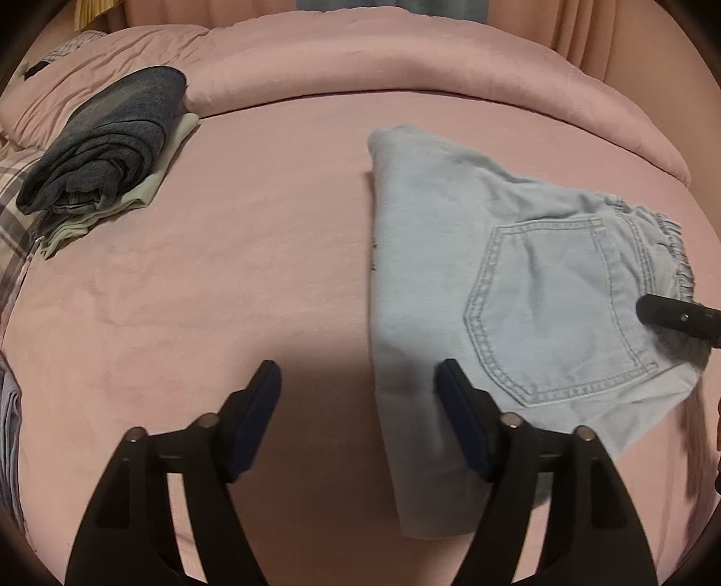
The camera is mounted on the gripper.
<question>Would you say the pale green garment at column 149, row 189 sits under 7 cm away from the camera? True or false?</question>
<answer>false</answer>
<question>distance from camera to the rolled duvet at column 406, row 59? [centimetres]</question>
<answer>Roughly 23.6 cm.</answer>
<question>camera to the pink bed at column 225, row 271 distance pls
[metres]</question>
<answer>Roughly 0.144 m.</answer>
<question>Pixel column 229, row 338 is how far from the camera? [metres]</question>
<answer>About 0.122 m.</answer>
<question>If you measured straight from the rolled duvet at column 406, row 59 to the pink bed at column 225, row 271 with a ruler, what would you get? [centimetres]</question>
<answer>About 31.2 cm.</answer>
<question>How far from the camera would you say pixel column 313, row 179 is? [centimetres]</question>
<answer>Estimated at 18.4 cm.</answer>
